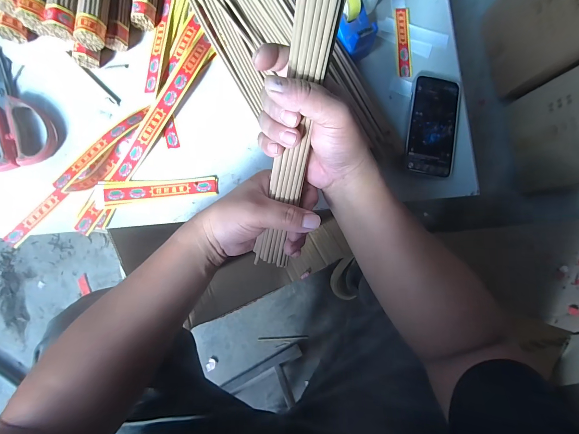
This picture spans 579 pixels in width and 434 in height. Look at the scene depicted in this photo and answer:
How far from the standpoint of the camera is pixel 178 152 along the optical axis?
15.83 inches

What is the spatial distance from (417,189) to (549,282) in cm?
82.1

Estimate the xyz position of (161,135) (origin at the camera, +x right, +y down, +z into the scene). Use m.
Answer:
(-0.182, -0.117, 0.389)

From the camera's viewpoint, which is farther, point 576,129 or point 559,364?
point 576,129

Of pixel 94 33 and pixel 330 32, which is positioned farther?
pixel 94 33

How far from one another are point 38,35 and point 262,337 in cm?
78.8

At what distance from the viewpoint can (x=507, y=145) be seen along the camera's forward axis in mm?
893

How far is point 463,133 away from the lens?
0.437 metres

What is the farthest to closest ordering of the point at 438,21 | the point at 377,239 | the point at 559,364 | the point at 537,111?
the point at 537,111 > the point at 438,21 > the point at 559,364 > the point at 377,239

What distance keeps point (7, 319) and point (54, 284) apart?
6.30 inches

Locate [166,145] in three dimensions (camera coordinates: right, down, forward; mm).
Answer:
(-178, -103, 394)

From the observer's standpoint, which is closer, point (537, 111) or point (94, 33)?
point (94, 33)

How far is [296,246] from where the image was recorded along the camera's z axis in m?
0.283

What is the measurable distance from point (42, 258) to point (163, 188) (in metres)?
0.640

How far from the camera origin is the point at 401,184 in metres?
0.422

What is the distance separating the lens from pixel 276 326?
0.807m

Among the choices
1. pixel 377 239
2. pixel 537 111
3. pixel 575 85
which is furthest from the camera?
pixel 537 111

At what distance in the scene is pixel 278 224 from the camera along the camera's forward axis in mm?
259

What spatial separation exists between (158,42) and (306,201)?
33.3cm

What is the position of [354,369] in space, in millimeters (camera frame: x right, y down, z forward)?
(96, 224, 403)

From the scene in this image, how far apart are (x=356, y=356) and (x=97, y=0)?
60.3 centimetres

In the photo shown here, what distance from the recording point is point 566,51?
726 mm

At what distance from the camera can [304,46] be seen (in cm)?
21.8
